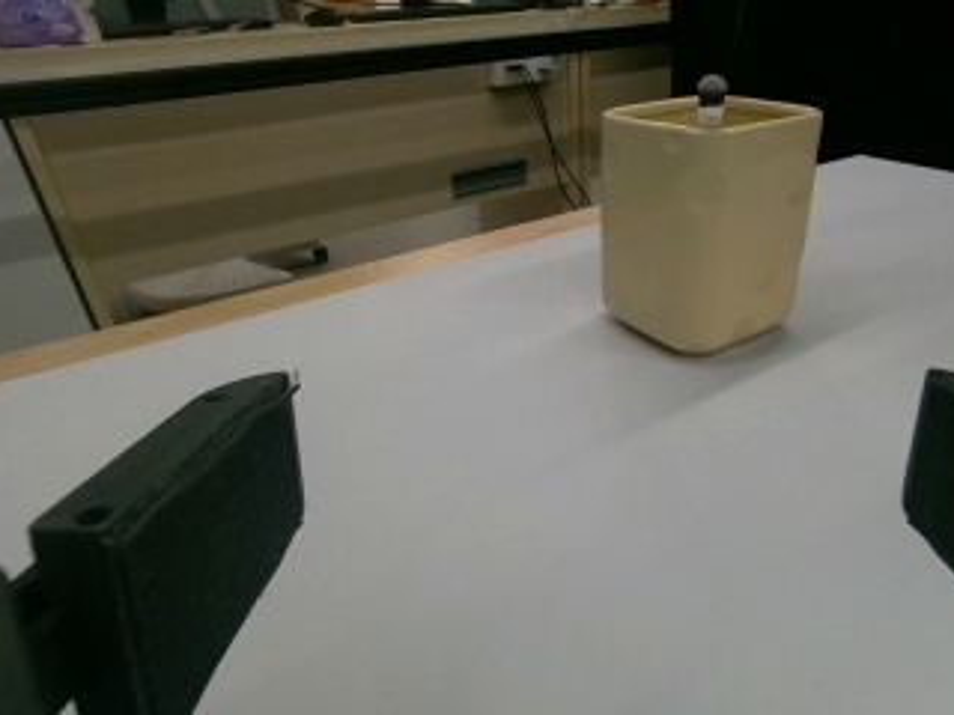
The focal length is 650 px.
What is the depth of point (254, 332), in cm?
37.3
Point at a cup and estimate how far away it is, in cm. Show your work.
Pixel: (708, 224)
Edge pixels: (696, 354), (715, 74)
Span in the image = √((715 − 696)² + (354 − 74)²) = 281 px
Real span ≈ 12.5 cm
Depth = focal length × real span / span in the image = 650 × 12.5 / 281 = 28.9 cm
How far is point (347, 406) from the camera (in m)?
0.299
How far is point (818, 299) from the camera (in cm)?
37.3
